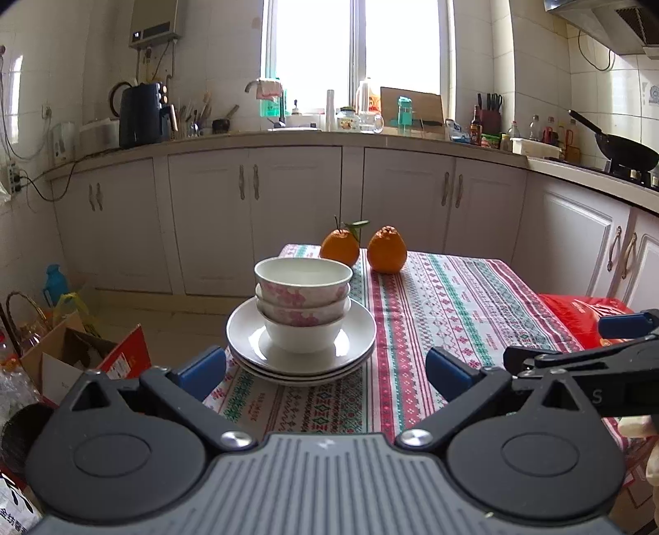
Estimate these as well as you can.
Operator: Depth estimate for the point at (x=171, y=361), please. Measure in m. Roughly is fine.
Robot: Roughly 1.13 m.
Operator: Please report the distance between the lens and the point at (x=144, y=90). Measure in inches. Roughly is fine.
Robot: Roughly 39 in.
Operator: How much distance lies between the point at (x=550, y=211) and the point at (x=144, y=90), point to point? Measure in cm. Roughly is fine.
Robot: Roughly 179 cm.
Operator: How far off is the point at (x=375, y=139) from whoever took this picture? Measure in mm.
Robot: Roughly 1069 mm.
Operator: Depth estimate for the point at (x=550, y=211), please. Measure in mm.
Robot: Roughly 970 mm.
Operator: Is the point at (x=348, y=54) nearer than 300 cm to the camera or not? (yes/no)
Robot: Yes.
